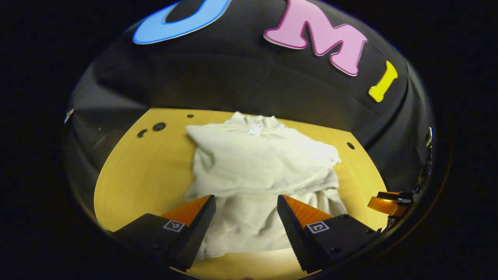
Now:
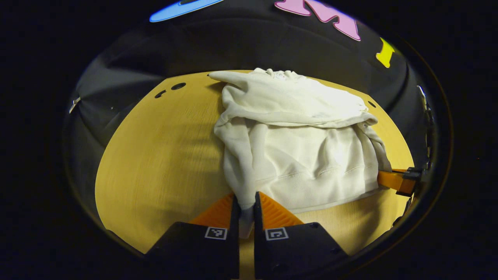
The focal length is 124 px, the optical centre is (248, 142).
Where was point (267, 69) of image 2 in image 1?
[245, 114]
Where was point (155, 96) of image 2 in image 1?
[138, 134]
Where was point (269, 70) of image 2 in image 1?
[247, 116]
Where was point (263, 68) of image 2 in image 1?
[243, 112]
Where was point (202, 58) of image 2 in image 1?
[184, 96]
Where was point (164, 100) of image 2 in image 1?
[146, 144]
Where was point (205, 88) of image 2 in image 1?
[182, 138]
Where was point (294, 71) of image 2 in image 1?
[273, 116]
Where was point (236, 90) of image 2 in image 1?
[205, 158]
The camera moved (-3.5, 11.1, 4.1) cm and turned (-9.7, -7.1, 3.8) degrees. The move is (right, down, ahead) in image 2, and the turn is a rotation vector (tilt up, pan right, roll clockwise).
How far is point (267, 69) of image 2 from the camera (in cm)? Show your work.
Same point in image 1: (245, 114)
Lens distortion: too large to triangulate
Depth: about 40.9 cm
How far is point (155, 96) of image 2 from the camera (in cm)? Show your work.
Same point in image 1: (138, 134)
Lens distortion: too large to triangulate
Depth: about 30.7 cm
